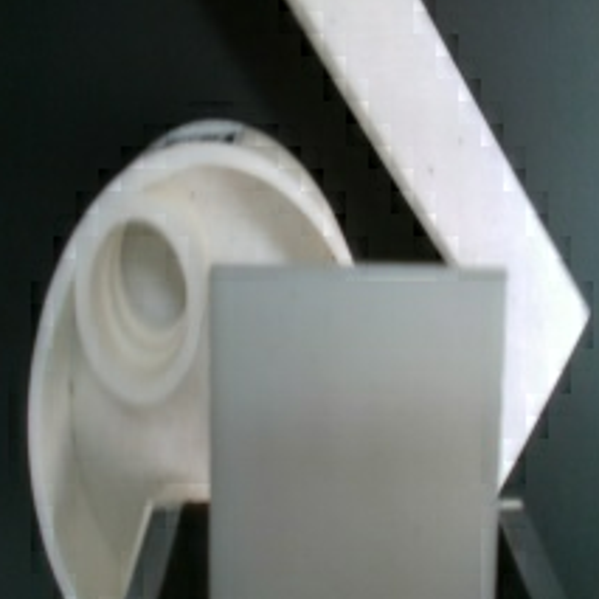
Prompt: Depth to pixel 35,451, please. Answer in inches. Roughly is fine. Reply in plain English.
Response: Measured from the camera, pixel 35,451 is 4 in away.

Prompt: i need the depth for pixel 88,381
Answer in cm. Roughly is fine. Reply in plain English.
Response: Measured from the camera, pixel 88,381 is 13 cm away.

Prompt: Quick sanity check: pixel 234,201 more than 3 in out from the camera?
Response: yes

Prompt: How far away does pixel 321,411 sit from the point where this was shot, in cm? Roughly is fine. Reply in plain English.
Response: Looking through the camera, pixel 321,411 is about 7 cm away.

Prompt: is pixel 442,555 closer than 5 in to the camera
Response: yes

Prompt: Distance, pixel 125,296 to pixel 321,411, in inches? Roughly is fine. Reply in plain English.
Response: Straight-line distance, pixel 125,296 to pixel 321,411: 3 in.

